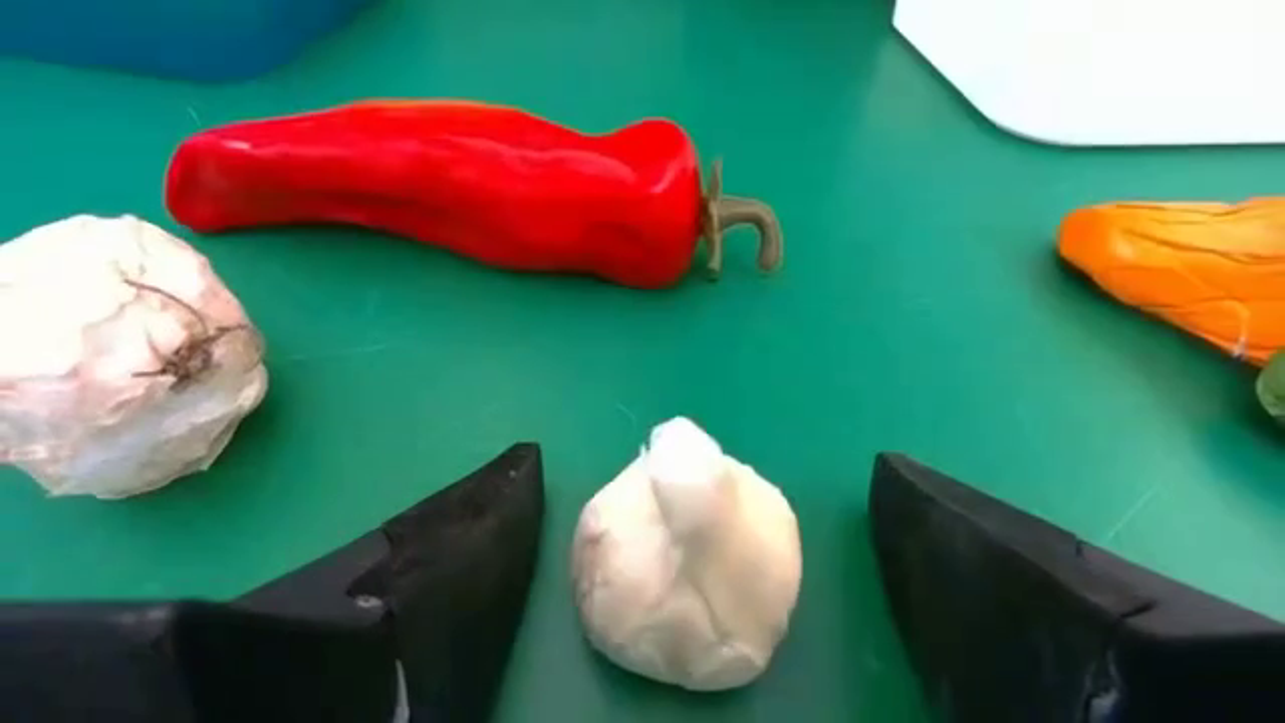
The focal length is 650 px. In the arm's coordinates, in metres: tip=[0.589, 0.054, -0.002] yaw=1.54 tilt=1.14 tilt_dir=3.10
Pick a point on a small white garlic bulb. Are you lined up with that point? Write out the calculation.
Small white garlic bulb: at (685, 557)
Going straight down, the gripper lands at: (706, 491)
Error right in the picture ≈ -0.006 m
Error up in the picture ≈ -0.025 m
Picture right, in the arm's axes = (cos(yaw), sin(yaw)) = (cos(1.54), sin(1.54)) = (0.031, 1.000)
Picture up, in the arm's axes = (-sin(yaw), cos(yaw)) = (-1.000, 0.031)
Move = error right · picture right + error up · picture up = -0.006 · (0.031, 1.000) + (-0.025) · (-1.000, 0.031) = (0.025, -0.007) m
New position = tip + move = (0.589, 0.054) + (0.025, -0.007) = (0.614, 0.047) m
Distance to move = √(0.025² + (-0.007)²) = 0.026 m
Lined up (within 0.02 m)? 0.026 ≥ 0.02, so no
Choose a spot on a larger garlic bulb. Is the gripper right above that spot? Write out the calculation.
Larger garlic bulb: at (111, 356)
Going straight down, the gripper lands at: (706, 491)
Error right in the picture ≈ -0.085 m
Error up in the picture ≈ -0.001 m
Picture right, in the arm's axes = (cos(yaw), sin(yaw)) = (cos(1.54), sin(1.54)) = (0.031, 1.000)
Picture up, in the arm's axes = (-sin(yaw), cos(yaw)) = (-1.000, 0.031)
Move = error right · picture right + error up · picture up = -0.085 · (0.031, 1.000) + (-0.001) · (-1.000, 0.031) = (-0.002, -0.085) m
New position = tip + move = (0.589, 0.054) + (-0.002, -0.085) = (0.587, -0.031) m
Distance to move = √((-0.002)² + (-0.085)²) = 0.085 m
Lined up (within 0.02 m)? 0.085 ≥ 0.02, so no
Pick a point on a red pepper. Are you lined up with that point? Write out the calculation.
Red pepper: at (462, 185)
Going straight down, the gripper lands at: (706, 491)
Error right in the picture ≈ -0.049 m
Error up in the picture ≈ 0.055 m
Picture right, in the arm's axes = (cos(yaw), sin(yaw)) = (cos(1.54), sin(1.54)) = (0.031, 1.000)
Picture up, in the arm's axes = (-sin(yaw), cos(yaw)) = (-1.000, 0.031)
Move = error right · picture right + error up · picture up = -0.049 · (0.031, 1.000) + 0.055 · (-1.000, 0.031) = (-0.057, -0.047) m
New position = tip + move = (0.589, 0.054) + (-0.057, -0.047) = (0.532, 0.007) m
Distance to move = √((-0.057)² + (-0.047)²) = 0.074 m
Lined up (within 0.02 m)? 0.074 ≥ 0.02, so no
